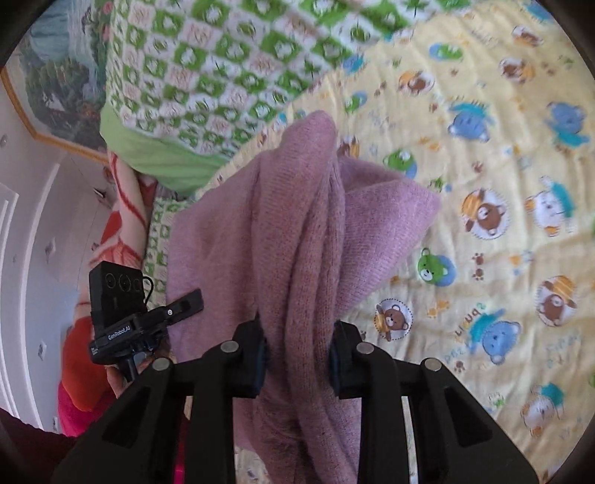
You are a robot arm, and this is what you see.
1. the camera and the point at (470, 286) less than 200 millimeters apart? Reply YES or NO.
YES.
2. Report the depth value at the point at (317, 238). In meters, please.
0.083 meters.
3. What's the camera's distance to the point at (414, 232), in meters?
0.096 meters.
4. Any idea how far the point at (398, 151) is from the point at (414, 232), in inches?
3.0 inches.
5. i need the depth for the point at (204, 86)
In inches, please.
9.7 inches.
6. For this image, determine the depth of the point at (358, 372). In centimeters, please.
6.8 centimeters.
